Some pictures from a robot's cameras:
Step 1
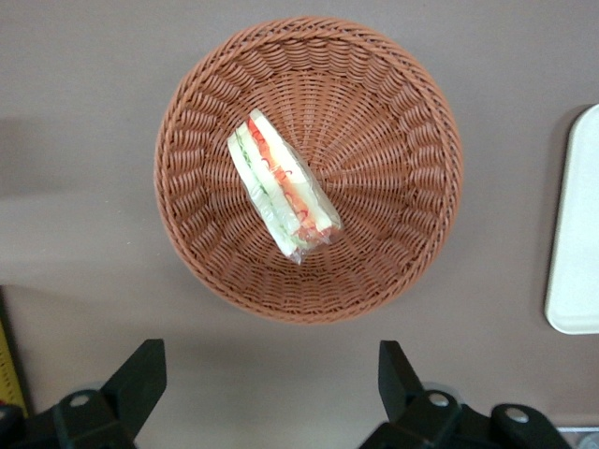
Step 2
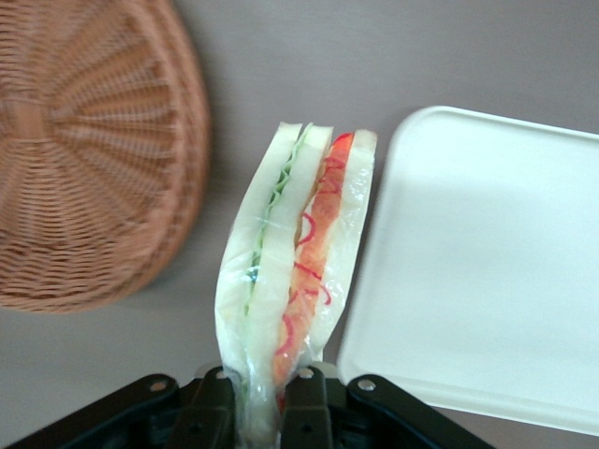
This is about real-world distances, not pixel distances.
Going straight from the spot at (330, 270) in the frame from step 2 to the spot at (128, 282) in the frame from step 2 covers 206mm.
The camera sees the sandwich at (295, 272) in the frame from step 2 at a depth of 119mm.
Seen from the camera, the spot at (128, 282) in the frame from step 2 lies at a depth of 273mm.
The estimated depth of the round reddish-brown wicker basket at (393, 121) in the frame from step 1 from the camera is 368mm.
